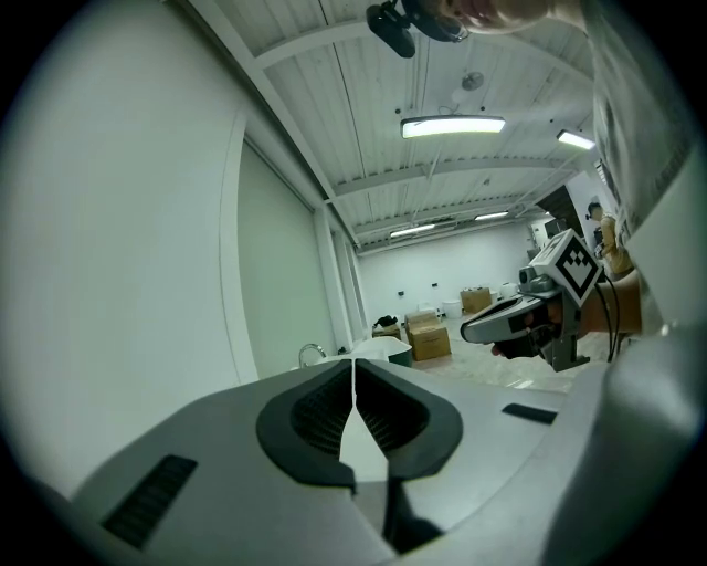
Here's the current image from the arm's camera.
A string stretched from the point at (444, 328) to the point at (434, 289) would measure 2.90m.
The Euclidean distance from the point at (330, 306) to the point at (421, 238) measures 3.97m.
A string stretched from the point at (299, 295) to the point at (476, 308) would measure 5.28m.
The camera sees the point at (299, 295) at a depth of 1.44m.
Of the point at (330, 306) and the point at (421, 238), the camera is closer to the point at (330, 306).
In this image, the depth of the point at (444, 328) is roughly 2.42m.
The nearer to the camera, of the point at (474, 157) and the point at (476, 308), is the point at (474, 157).
